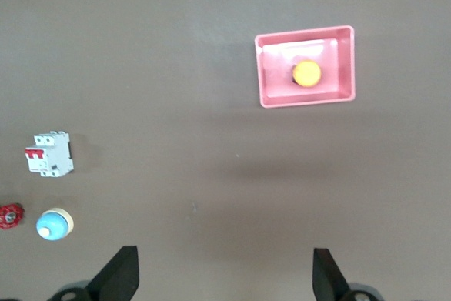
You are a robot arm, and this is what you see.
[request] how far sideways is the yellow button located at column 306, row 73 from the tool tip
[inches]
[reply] 3.9 inches right, approximately.
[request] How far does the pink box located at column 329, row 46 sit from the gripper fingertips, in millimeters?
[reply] roughly 438 millimeters
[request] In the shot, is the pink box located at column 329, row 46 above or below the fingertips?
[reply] The pink box located at column 329, row 46 appears above the fingertips in the shot.
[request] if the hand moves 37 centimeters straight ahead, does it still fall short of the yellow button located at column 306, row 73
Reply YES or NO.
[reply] NO
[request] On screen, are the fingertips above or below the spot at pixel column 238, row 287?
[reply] The fingertips appear above the spot at pixel column 238, row 287 in the image.
